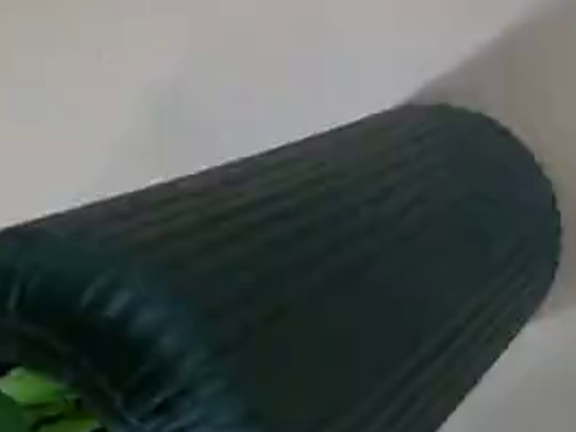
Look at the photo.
sensor-to-surface at x=387, y=158 distance: 21.8 cm
range the surface at x=437, y=415 to the surface at x=548, y=12: 14.1 cm
the surface at x=36, y=112 / the surface at x=350, y=175 distance: 23.4 cm
distance between the surface at x=328, y=84 and the surface at x=387, y=158: 10.0 cm
